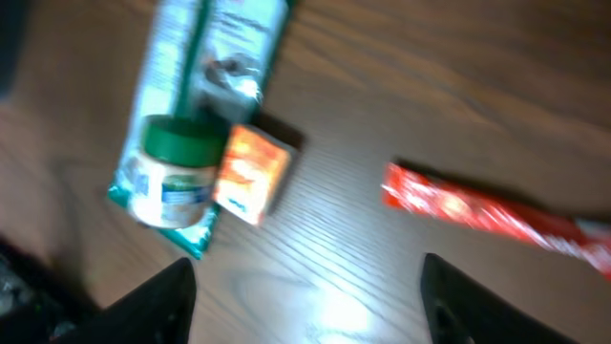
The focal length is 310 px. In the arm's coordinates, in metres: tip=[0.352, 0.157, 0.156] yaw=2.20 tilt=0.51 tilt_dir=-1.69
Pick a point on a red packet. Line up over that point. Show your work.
Red packet: pixel (416, 194)
Spot straight below the gripper: (382, 197)
Gap right in the image ≈ 0.026 m
Gap up in the image ≈ 0.006 m
Image right, in the arm's axes = (cos(yaw), sin(yaw)) = (cos(2.20), sin(2.20)) = (-0.589, 0.808)
Image up, in the arm's axes = (-sin(yaw), cos(yaw)) = (-0.808, -0.589)
Move = gap right × image right + gap up × image up = 0.026 × (-0.589, 0.808) + 0.006 × (-0.808, -0.589) = (-0.020, 0.017) m
Target = tip + move = (0.352, 0.157) + (-0.020, 0.017) = (0.332, 0.174) m
Length of the move = √((-0.020)² + 0.017²) = 0.026 m
Lined up before moving (within 0.02 m)? 0.026 ≥ 0.02, so no
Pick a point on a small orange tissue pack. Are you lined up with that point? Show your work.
Small orange tissue pack: pixel (258, 158)
Spot straight below the gripper: (382, 197)
Gap right in the image ≈ -0.098 m
Gap up in the image ≈ 0.030 m
Image right, in the arm's axes = (cos(yaw), sin(yaw)) = (cos(2.20), sin(2.20)) = (-0.589, 0.808)
Image up, in the arm's axes = (-sin(yaw), cos(yaw)) = (-0.808, -0.589)
Move = gap right × image right + gap up × image up = -0.098 × (-0.589, 0.808) + 0.030 × (-0.808, -0.589) = (0.033, -0.097) m
Target = tip + move = (0.352, 0.157) + (0.033, -0.097) = (0.385, 0.060) m
Length of the move = √(0.033² + (-0.097)²) = 0.102 m
Lined up (within 0.02 m)? 0.102 ≥ 0.02, so no
